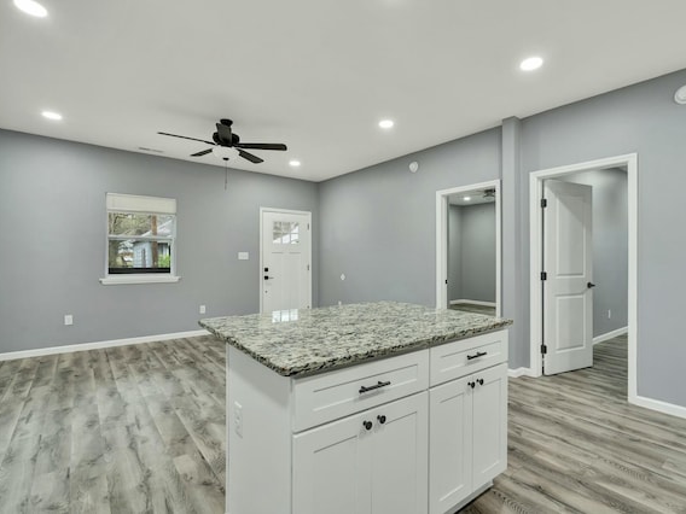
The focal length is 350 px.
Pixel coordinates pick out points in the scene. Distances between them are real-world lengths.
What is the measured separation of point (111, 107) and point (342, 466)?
4.06m

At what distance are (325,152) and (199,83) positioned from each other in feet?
7.42

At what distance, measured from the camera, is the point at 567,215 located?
3.77 metres

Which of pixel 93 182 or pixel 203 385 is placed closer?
pixel 203 385

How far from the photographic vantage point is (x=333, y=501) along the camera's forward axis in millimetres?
1268

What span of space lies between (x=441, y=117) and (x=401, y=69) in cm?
111

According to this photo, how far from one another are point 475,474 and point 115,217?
5.52 meters

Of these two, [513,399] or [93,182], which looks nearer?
[513,399]

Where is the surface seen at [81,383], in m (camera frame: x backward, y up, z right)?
(-3.66, -1.27, -2.62)

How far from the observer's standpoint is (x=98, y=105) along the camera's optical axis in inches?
143

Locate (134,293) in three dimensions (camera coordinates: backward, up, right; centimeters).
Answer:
(-523, -53, -301)

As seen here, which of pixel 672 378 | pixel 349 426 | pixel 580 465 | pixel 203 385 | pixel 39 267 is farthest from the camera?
pixel 39 267

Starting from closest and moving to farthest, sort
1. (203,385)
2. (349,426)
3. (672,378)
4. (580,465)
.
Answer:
1. (349,426)
2. (580,465)
3. (672,378)
4. (203,385)

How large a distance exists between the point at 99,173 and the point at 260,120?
2.69m

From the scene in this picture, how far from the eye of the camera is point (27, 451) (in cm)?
239

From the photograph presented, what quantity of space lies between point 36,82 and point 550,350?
5.52 metres

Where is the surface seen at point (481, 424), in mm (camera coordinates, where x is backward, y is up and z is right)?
(-1786, -866, 718)

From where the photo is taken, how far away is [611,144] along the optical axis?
120 inches

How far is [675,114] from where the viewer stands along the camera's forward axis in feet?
8.87

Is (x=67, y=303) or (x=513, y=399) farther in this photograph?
(x=67, y=303)

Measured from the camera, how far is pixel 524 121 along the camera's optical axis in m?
3.71

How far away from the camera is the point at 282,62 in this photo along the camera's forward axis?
2.76 m

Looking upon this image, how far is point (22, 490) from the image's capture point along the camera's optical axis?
2010 millimetres
